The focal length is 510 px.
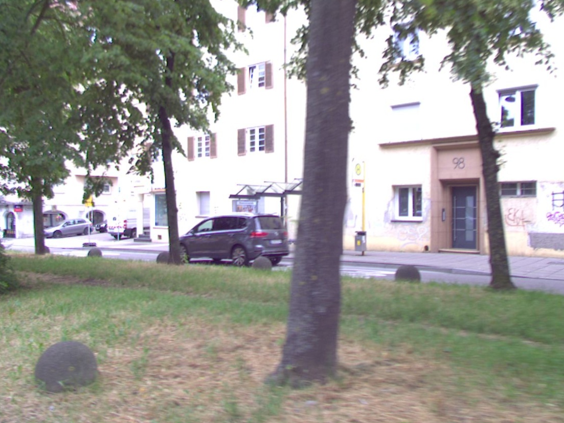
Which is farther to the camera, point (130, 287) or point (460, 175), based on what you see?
point (460, 175)

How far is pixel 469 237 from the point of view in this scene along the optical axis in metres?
18.8

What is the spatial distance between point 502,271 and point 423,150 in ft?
39.7

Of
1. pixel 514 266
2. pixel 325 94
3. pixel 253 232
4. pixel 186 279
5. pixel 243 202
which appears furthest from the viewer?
pixel 243 202

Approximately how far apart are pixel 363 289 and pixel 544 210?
37.6 ft

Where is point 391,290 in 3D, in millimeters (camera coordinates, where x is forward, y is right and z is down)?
(7678, 1648, 1148)

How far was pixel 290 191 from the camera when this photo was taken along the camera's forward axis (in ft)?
76.0

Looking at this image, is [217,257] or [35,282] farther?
[217,257]

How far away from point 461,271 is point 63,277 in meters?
9.78

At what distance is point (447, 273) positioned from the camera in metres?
13.6

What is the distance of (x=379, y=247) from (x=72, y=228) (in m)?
30.3

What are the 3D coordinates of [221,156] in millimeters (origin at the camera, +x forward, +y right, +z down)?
(26375, -3128, -2746)

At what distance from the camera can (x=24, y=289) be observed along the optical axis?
923 cm

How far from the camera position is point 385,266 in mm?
14879

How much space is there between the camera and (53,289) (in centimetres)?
892

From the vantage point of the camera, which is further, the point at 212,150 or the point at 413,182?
the point at 212,150

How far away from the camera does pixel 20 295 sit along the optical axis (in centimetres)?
853

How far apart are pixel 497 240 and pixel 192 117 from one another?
8741mm

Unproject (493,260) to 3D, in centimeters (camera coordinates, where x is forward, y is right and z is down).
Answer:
(781, 323, 73)

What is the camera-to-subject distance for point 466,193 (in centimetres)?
1890

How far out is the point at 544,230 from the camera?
1639cm

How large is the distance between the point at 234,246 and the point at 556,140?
10.6m

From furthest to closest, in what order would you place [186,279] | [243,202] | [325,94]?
1. [243,202]
2. [186,279]
3. [325,94]
